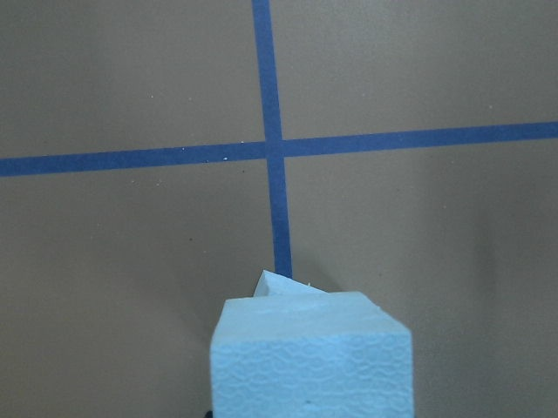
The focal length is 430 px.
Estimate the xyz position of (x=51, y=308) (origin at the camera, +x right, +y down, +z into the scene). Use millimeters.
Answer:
(-149, 56, 239)

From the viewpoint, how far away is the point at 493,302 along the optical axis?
0.852 feet

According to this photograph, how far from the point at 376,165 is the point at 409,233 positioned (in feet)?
0.148

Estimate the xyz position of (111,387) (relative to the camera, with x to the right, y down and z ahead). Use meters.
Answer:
(-0.117, 0.103, 0.242)

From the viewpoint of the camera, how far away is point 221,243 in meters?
0.246

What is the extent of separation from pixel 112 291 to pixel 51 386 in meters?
0.064

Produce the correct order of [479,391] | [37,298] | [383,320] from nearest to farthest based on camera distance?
[383,320] → [37,298] → [479,391]

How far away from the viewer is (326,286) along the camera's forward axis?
9.91 inches

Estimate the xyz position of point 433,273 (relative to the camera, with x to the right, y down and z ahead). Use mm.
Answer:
(71, 39, 257)

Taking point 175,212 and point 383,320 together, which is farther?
point 175,212

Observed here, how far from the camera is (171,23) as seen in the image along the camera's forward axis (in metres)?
0.242

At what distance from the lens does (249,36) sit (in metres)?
0.246

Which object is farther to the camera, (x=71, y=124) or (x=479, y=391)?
(x=479, y=391)

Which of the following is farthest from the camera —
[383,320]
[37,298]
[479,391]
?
[479,391]

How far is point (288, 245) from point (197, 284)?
0.057 meters

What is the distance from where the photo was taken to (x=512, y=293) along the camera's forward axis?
26.1 centimetres

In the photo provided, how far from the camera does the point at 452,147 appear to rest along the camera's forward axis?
25.7cm

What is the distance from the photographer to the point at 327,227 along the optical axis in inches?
9.90

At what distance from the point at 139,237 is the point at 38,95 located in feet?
0.317

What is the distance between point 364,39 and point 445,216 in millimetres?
116

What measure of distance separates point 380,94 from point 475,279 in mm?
125

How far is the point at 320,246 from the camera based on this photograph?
0.824ft
